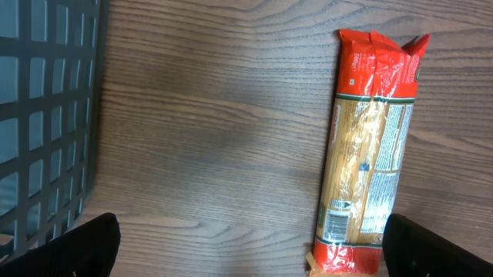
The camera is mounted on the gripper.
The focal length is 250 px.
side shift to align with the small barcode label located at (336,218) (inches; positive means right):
+4.2
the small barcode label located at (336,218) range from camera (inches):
11.7
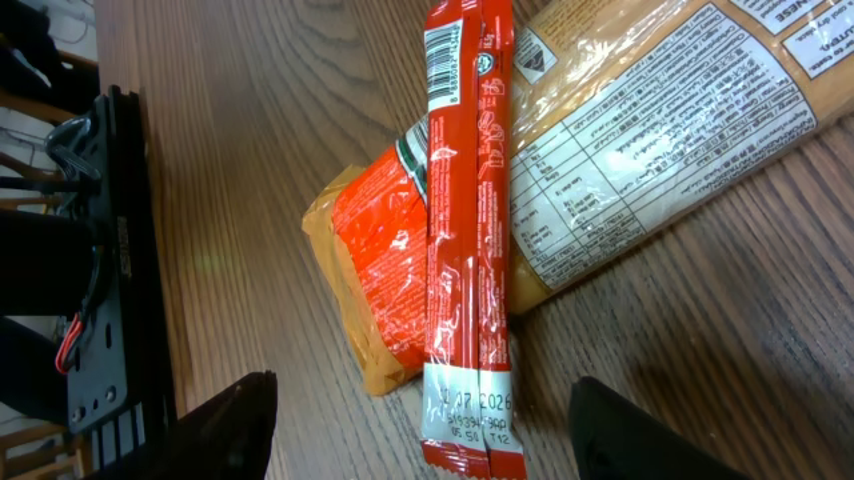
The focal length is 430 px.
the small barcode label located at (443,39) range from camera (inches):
5.7
